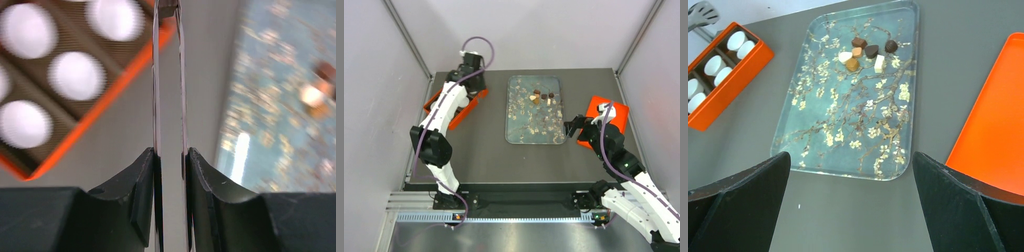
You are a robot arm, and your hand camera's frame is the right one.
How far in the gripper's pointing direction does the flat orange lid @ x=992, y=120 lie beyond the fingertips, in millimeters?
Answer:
153
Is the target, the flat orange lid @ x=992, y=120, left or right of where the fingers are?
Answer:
right
